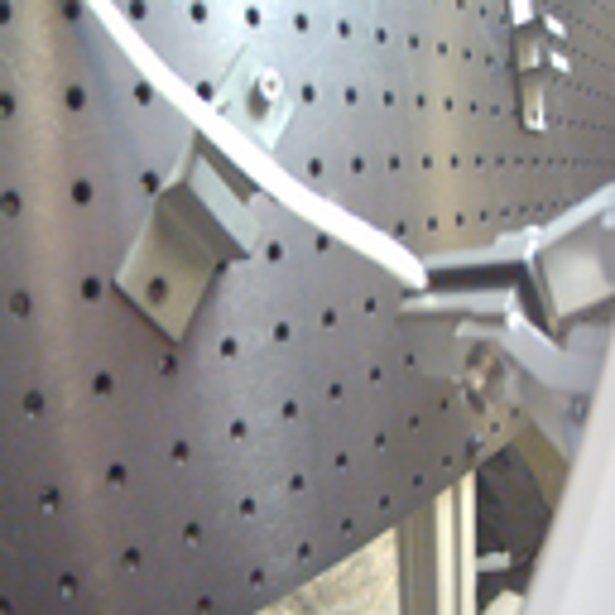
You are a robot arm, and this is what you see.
<question>which is nearer, the spot at pixel (69,45) or the spot at pixel (276,223)
Answer in JSON.</question>
<answer>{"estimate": "spot at pixel (69,45)"}</answer>
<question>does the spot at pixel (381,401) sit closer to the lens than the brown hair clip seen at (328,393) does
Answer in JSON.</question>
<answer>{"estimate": null}</answer>
<question>Estimate the camera's range to the spot at pixel (295,516). (Unit: m) Answer in JSON.</question>
<answer>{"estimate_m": 0.205}</answer>
<question>Point to a grey clip. Answer in JSON.</question>
<answer>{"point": [204, 218]}</answer>
